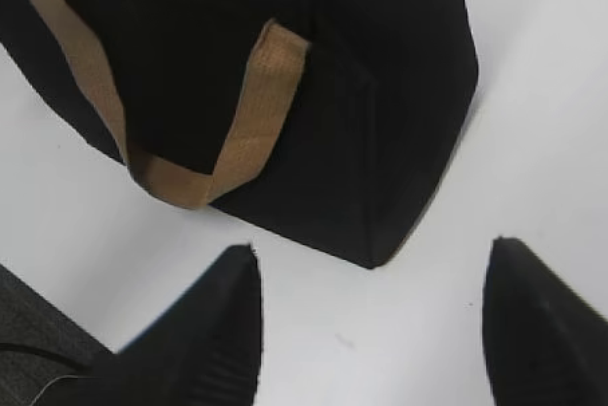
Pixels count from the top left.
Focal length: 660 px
How far must I push the gripper forward so the fingertips line up with the bag at (245, 62)?
[1] 111.0 cm [2] 35.5 cm [3] 62.7 cm [4] 20.0 cm
4
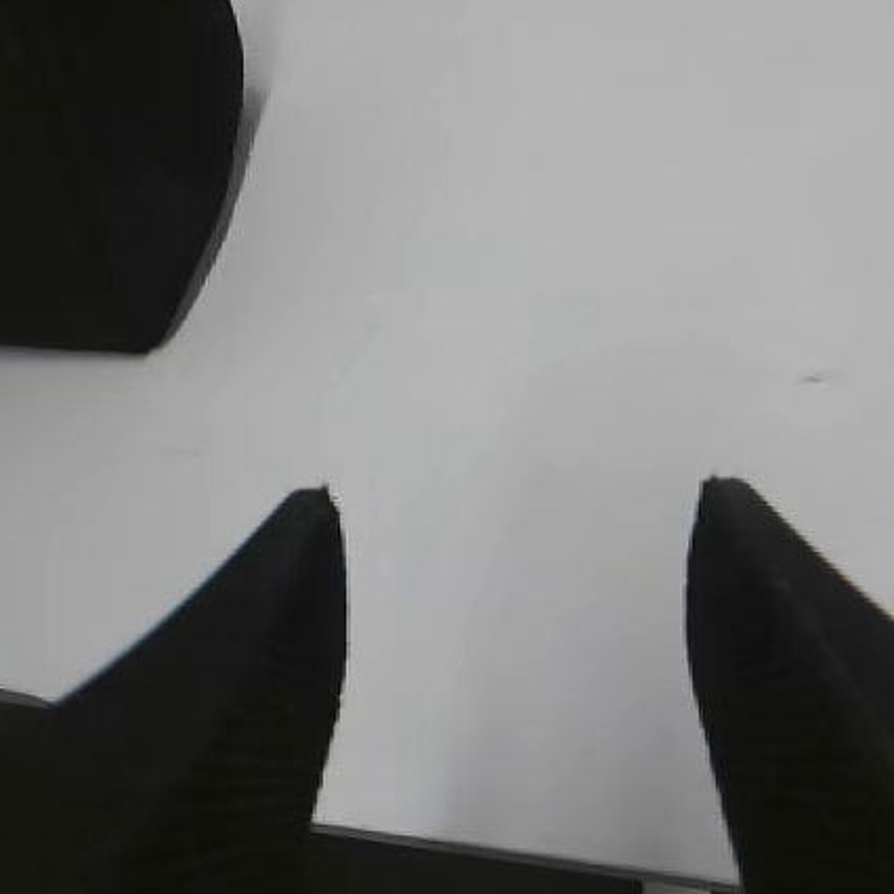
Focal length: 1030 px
How far must I push the gripper forward so the fingertips line up with the bag at (36, 120)?
[1] 41.4 cm [2] 11.7 cm [3] 78.0 cm [4] 22.0 cm
4
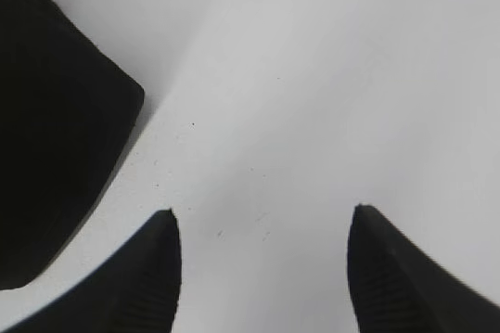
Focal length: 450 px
How far must I push the gripper forward so the fingertips line up with the bag at (39, 120)?
[1] 5.2 cm [2] 9.3 cm [3] 29.5 cm [4] 16.6 cm
2
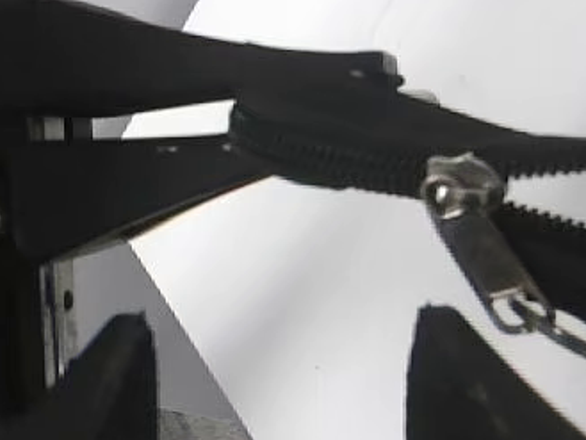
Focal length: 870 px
How far must I push the gripper forward so the fingertips line up with the zipper at (474, 223)?
1.3 cm.
